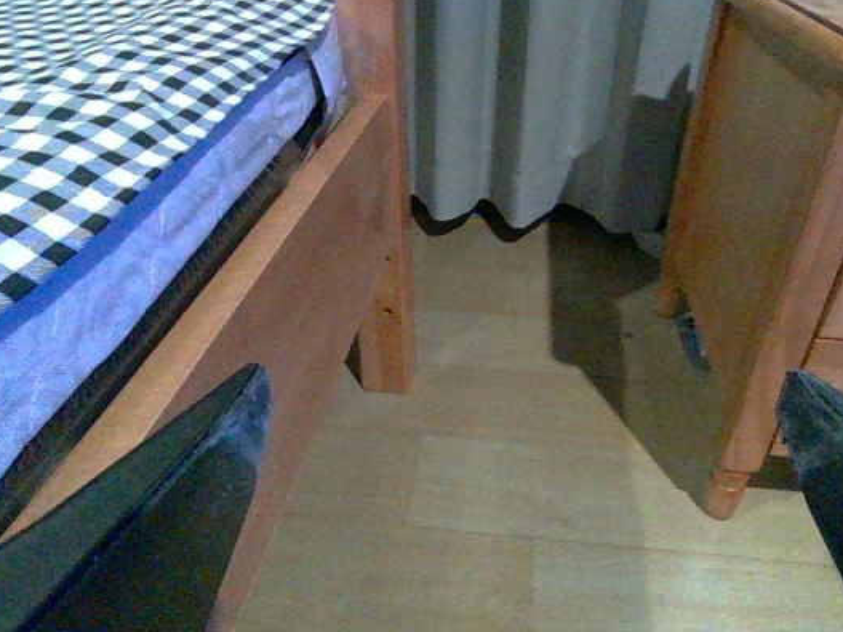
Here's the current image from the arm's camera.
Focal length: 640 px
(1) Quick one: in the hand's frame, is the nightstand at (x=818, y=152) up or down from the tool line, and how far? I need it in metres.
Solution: Down by 0.09 metres
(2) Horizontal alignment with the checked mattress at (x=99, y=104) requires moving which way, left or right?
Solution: Left
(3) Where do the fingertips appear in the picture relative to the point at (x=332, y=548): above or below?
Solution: Above
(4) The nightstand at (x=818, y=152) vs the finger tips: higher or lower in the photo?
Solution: Higher
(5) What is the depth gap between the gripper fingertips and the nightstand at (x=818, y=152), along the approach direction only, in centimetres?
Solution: 36 centimetres
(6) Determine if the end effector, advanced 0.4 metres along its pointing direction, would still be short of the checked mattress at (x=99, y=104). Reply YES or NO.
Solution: NO
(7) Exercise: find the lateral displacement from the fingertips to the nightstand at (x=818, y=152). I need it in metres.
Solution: Right by 0.25 metres
